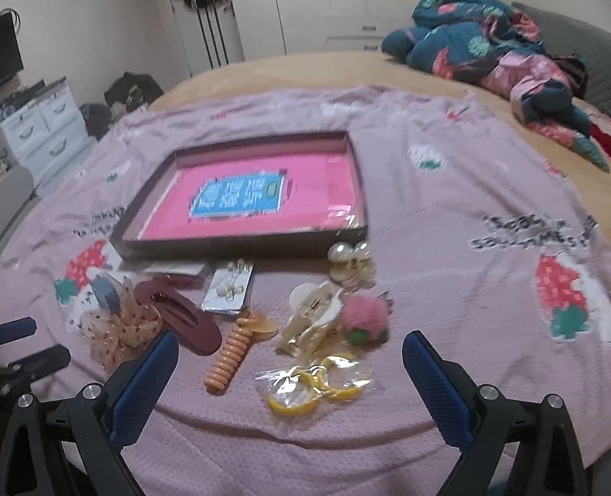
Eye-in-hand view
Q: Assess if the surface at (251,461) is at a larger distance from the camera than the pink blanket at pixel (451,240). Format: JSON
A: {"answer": false}
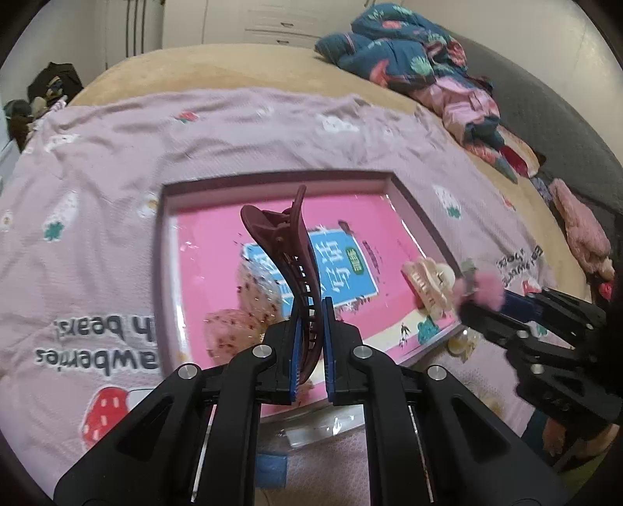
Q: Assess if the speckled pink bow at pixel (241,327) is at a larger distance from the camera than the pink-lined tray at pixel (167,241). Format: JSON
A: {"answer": false}
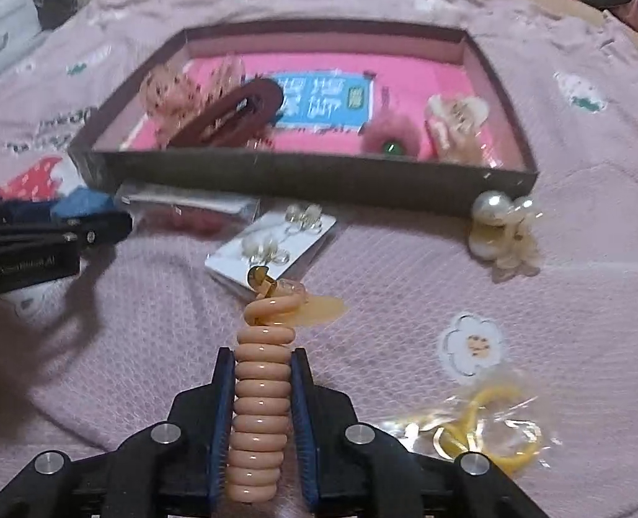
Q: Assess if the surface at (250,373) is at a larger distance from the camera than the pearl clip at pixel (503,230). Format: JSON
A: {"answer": false}
